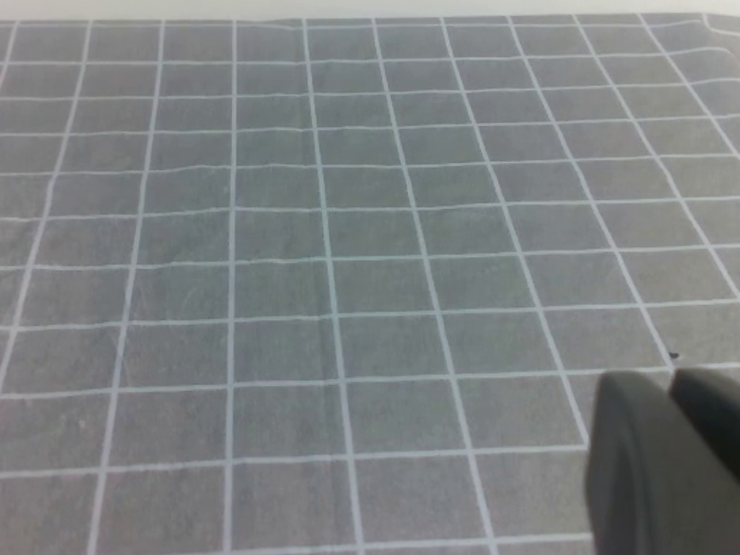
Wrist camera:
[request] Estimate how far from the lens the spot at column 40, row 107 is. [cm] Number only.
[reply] 51.3
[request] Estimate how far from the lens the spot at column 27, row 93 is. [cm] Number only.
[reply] 52.3
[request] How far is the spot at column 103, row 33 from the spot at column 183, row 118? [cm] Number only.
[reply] 11.9
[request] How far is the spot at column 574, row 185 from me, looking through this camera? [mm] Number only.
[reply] 481
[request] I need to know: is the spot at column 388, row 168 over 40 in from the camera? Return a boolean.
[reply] false
